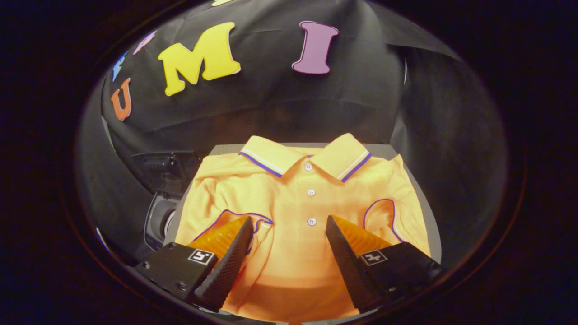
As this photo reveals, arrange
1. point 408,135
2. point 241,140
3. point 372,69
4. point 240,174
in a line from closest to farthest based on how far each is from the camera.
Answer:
1. point 240,174
2. point 372,69
3. point 408,135
4. point 241,140

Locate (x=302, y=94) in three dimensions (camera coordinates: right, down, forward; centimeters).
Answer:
(3.5, -29.5, 47.6)

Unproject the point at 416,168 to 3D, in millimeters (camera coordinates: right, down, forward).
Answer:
(496, 21, 424)

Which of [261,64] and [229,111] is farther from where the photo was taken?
[229,111]

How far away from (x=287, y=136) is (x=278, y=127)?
0.067 meters

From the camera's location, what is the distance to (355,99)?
480 millimetres

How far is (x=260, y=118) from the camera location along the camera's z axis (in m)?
0.555

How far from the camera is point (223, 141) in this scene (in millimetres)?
623

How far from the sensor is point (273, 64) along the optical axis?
37.5cm

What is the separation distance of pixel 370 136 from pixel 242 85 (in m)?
0.615

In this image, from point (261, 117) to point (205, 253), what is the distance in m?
0.569

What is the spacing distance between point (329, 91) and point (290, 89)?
0.147 metres

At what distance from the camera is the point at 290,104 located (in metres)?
0.510

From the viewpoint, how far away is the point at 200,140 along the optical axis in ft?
1.989

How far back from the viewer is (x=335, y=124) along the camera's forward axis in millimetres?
578

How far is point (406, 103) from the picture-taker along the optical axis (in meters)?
0.390

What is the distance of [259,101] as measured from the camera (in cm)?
49.2

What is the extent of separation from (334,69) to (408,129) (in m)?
0.394

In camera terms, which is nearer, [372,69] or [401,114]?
[372,69]

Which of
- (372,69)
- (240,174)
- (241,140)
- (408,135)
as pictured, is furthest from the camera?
(241,140)

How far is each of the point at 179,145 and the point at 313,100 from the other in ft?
2.393

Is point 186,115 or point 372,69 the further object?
point 186,115

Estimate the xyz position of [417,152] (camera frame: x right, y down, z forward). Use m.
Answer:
(0.487, -0.051, 0.412)
